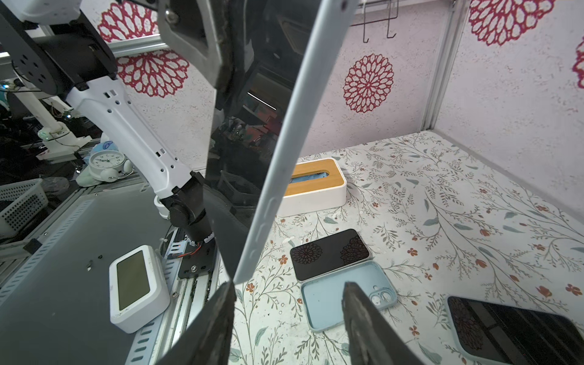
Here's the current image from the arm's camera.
Can you confirm the phone case at (321, 290) lies to the right of the end effector? Yes or no? yes
Please report the distance between the lens and the phone case at (321, 290). 36 centimetres
